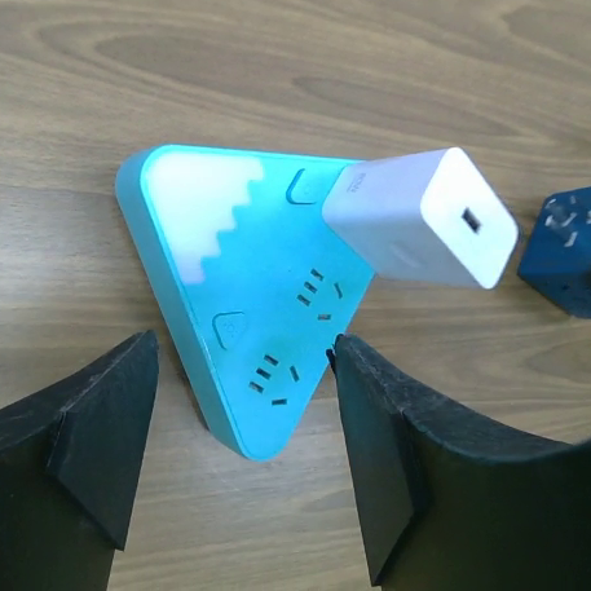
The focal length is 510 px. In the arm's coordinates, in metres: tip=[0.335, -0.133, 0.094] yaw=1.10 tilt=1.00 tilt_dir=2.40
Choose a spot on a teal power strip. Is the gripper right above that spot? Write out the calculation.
Teal power strip: pixel (257, 287)
Where the gripper would land: (205, 337)
Error right in the picture ≈ 0.023 m
Error up in the picture ≈ 0.019 m
Picture right, in the arm's axes = (cos(yaw), sin(yaw)) = (cos(1.10), sin(1.10)) = (0.454, 0.891)
Picture up, in the arm's axes = (-sin(yaw), cos(yaw)) = (-0.891, 0.454)
Move = error right × picture right + error up × picture up = 0.023 × (0.454, 0.891) + 0.019 × (-0.891, 0.454) = (-0.006, 0.029) m
New position = tip + move = (0.335, -0.133) + (-0.006, 0.029) = (0.329, -0.104) m
Distance to move = √((-0.006)² + 0.029²) = 0.030 m
Lined up (within 0.02 m)? 0.030 ≥ 0.02, so no
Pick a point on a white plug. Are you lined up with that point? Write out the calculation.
White plug: pixel (422, 215)
Where the gripper would land: (205, 337)
Error right in the picture ≈ 0.063 m
Error up in the picture ≈ 0.041 m
Picture right, in the arm's axes = (cos(yaw), sin(yaw)) = (cos(1.10), sin(1.10)) = (0.454, 0.891)
Picture up, in the arm's axes = (-sin(yaw), cos(yaw)) = (-0.891, 0.454)
Move = error right × picture right + error up × picture up = 0.063 × (0.454, 0.891) + 0.041 × (-0.891, 0.454) = (-0.008, 0.075) m
New position = tip + move = (0.335, -0.133) + (-0.008, 0.075) = (0.327, -0.058) m
Distance to move = √((-0.008)² + 0.075²) = 0.075 m
Lined up (within 0.02 m)? 0.075 ≥ 0.02, so no
